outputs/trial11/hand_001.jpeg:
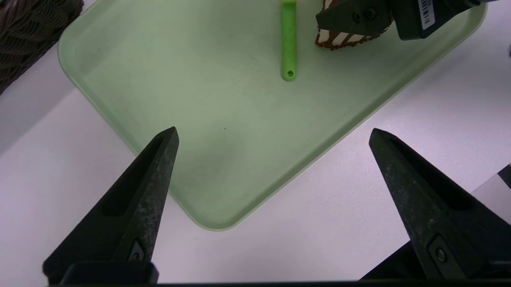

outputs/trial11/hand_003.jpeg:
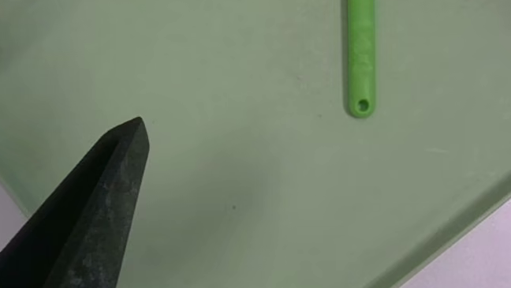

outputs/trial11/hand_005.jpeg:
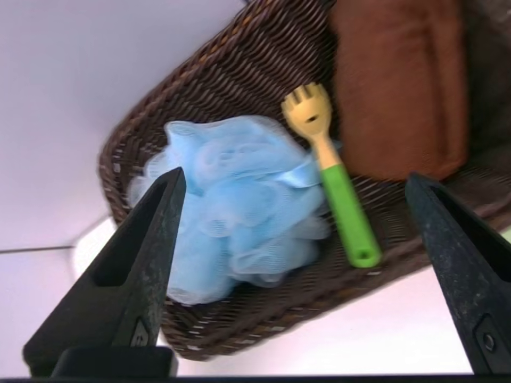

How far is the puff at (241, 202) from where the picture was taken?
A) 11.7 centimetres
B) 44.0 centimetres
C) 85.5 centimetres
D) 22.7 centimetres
D

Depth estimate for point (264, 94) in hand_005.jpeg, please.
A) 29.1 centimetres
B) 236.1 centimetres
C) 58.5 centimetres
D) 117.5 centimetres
A

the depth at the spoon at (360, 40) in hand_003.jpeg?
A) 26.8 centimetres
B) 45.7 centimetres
A

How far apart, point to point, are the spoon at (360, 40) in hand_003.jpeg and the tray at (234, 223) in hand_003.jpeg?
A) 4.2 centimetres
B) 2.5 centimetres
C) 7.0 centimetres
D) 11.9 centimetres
D

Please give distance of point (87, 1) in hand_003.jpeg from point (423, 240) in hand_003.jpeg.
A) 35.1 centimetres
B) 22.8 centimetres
B

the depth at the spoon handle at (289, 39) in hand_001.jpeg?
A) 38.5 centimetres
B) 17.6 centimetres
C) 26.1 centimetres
C

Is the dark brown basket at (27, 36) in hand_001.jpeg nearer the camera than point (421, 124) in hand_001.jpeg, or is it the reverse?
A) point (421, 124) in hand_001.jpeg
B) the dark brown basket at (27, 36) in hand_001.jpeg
B

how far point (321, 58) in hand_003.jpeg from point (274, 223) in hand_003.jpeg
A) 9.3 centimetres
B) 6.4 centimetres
A

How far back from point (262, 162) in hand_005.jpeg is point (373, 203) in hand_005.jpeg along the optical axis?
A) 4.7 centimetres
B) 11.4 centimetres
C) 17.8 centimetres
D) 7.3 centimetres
A

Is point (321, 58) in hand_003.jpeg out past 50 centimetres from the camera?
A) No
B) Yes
A

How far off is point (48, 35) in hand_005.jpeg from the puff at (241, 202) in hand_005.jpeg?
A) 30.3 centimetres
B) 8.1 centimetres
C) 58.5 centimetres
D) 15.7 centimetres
D

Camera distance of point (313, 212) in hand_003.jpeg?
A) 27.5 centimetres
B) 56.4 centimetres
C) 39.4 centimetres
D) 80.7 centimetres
A

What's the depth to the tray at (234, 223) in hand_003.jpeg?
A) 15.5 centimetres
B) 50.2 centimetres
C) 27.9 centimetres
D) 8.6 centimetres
C

